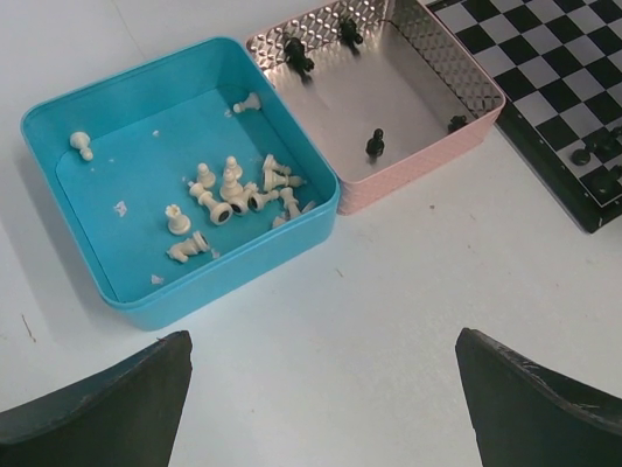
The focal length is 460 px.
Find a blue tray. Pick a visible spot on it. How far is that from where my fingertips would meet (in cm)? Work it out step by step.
Where the fingertips would meet: at (325, 338), depth ≈ 14.9 cm
Blue tray: at (156, 119), depth ≈ 40.6 cm
Ahead = object depth - fingertip depth = 40.6 - 14.9 = 25.7 cm
Right of the fingertips ≈ -15.4 cm
Down from the fingertips ≈ -16.5 cm
Straight-line distance = √(ahead² + right² + down²) = √(25.7² + (-15.4)² + (-16.5)²) = 34.2 cm
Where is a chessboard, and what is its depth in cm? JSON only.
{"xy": [595, 75], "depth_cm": 44.9}
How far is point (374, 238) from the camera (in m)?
0.386
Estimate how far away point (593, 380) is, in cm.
35.9
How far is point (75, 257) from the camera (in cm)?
36.0
